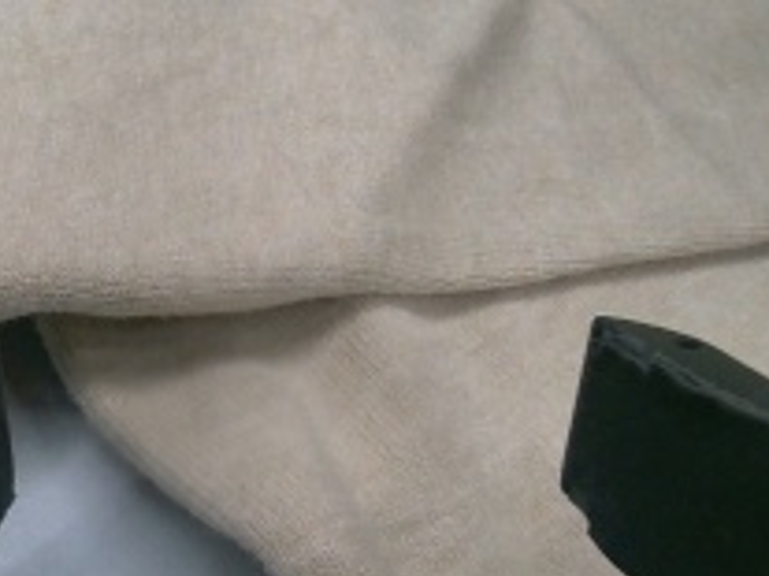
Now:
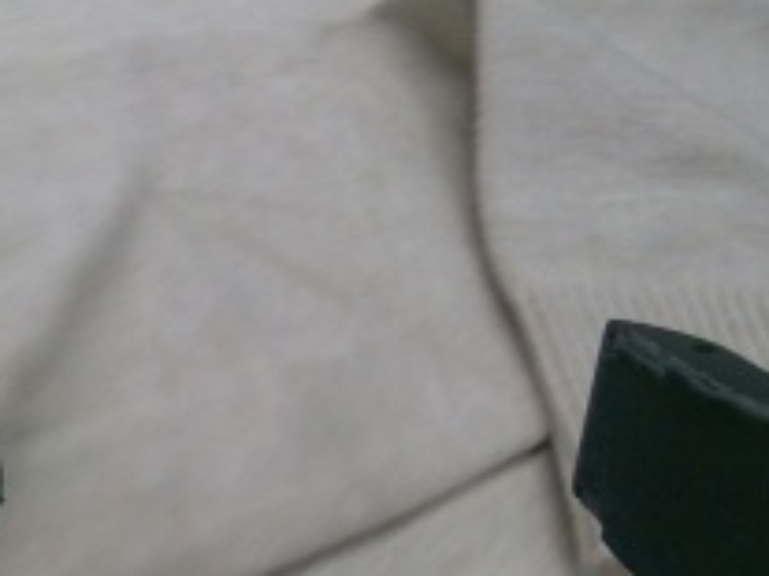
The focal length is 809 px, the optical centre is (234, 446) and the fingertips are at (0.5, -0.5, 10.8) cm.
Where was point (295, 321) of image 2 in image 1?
[678, 90]
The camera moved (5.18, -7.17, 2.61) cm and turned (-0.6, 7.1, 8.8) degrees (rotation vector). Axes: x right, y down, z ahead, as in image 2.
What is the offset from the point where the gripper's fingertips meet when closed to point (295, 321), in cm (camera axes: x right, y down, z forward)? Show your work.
Match in image 1: (678, 90)
Lens distortion: small
Without the rotation = (678, 90) rotated by (0.6, -7.1, -8.8) degrees = (501, 46)
Shift in y = 46 - 321 = -275 px
Pixels from centre = 46 - 446 = -400 px
Depth = (focal length * move down - pixels from centre * move ahead) / shift = (809 * (-7.17) - (-400) * 2.61) / (-275) = (-5800.53 - (-1044)) / (-275) = -4756.53 / (-275) = 17.3 cm
Right of the camera = (x - centre x) * depth / focal length = (295 - 234) * 17.3 / 809 = 1.3 cm
Down from the camera = (y - centre y) * depth / focal length = (321 - 446) * 17.3 / 809 = -2.7 cm
Offset = (right, down, depth) - fingertips = (1.3, -2.7, 17.3) - (0.5, -0.5, 10.8) = (0.8, -2.2, 6.5) cm
Between the fingers? no
